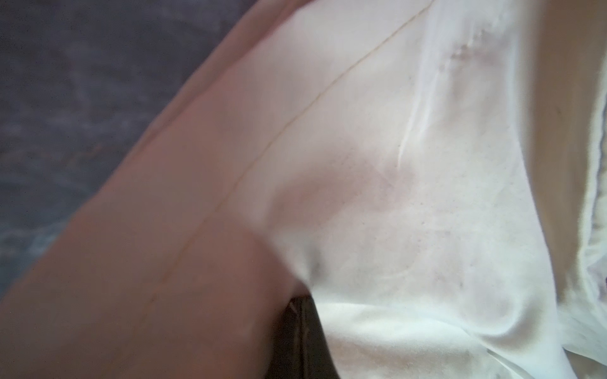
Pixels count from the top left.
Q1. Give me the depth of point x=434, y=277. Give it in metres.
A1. Around 0.091 m.

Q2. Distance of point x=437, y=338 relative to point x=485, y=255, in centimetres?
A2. Around 4.4 cm.

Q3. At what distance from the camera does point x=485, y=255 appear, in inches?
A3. Around 3.7 in.

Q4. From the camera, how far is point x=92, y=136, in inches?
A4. Around 2.1 in.

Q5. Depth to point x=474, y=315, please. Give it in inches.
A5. Around 4.0 in.

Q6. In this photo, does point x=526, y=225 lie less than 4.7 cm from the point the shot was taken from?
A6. No.

